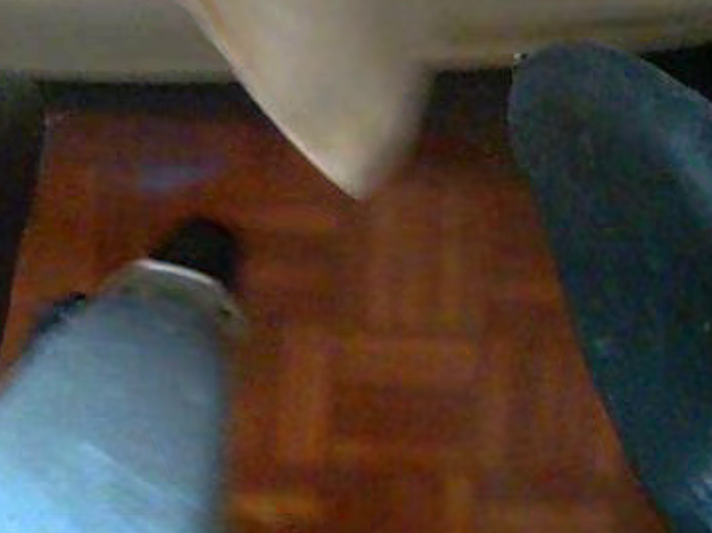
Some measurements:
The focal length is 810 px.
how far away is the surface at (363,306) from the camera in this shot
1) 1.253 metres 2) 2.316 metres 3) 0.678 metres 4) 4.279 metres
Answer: 3
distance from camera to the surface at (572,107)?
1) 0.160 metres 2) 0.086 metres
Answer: 2
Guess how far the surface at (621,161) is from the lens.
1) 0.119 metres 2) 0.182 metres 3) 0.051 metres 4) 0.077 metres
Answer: 4
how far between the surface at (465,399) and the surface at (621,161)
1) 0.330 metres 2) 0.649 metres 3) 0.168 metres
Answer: 2
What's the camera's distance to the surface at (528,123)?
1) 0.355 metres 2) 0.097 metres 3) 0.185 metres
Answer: 2
